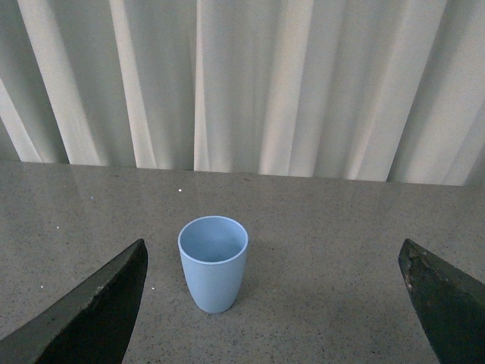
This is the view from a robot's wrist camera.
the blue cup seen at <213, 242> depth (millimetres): 395
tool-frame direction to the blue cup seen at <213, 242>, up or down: down
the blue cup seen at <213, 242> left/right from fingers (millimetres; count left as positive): +46
